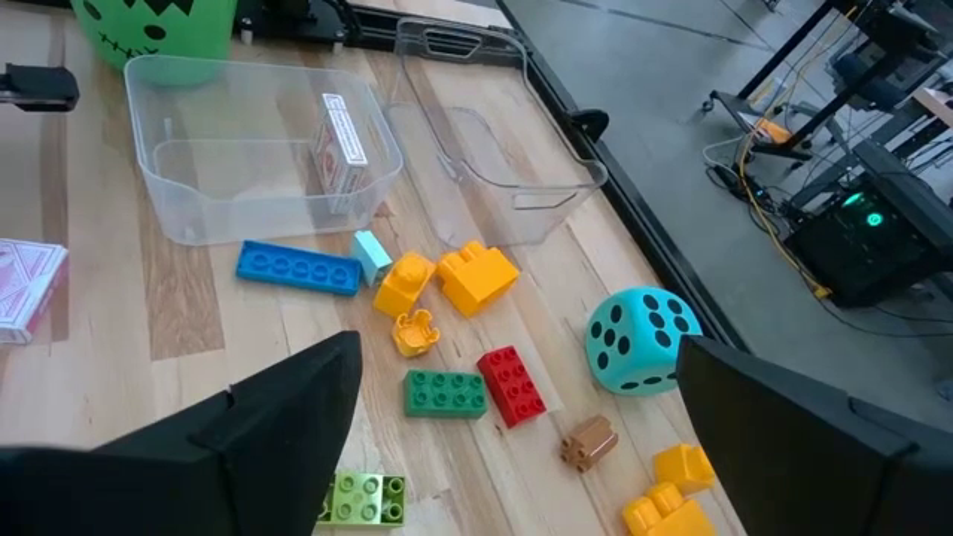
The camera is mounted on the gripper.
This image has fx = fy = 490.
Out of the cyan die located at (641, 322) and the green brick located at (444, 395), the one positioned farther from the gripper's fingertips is the cyan die.
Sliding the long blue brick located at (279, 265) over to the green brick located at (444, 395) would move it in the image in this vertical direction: down.
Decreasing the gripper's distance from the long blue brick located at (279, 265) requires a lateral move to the left.
